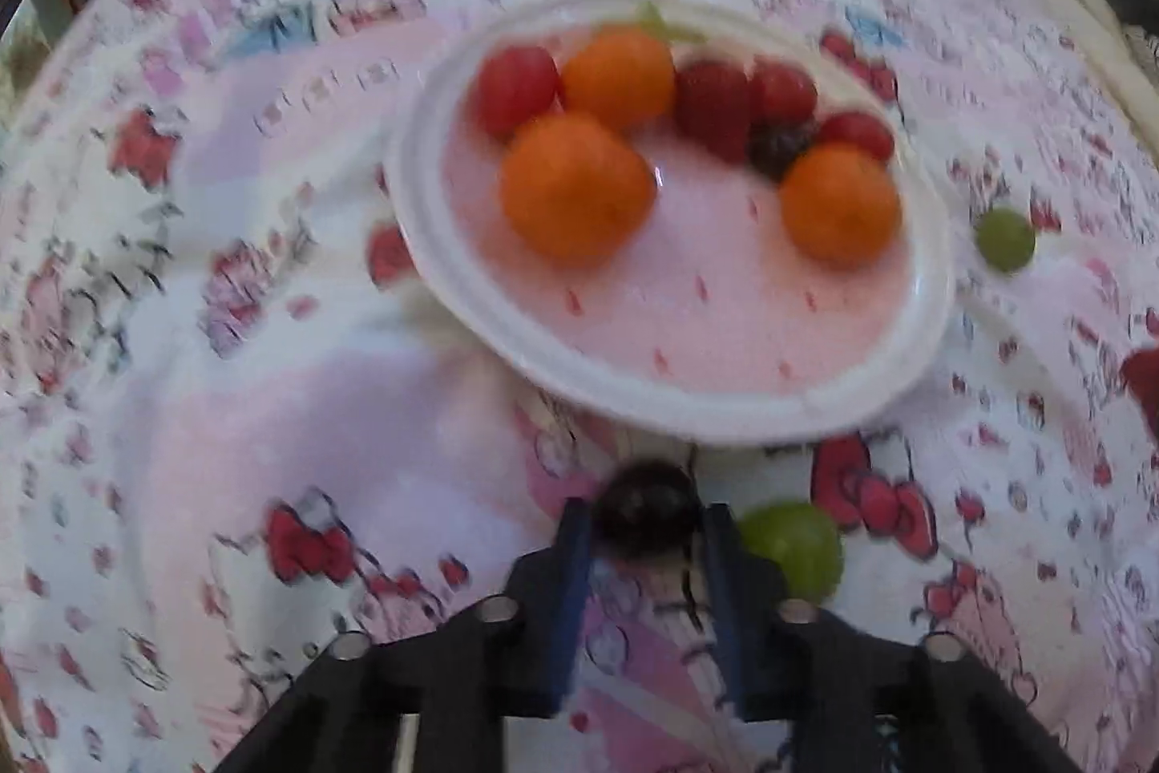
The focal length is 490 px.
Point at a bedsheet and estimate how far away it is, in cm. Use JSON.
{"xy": [240, 376], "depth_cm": 9.8}
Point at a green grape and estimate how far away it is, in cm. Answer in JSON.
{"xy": [793, 548], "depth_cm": 11.2}
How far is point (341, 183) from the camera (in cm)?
12.6
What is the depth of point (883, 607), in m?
0.121
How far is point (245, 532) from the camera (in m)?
0.086
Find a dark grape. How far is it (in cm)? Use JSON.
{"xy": [648, 508], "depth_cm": 11.5}
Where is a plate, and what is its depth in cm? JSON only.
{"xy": [498, 311], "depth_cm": 11.3}
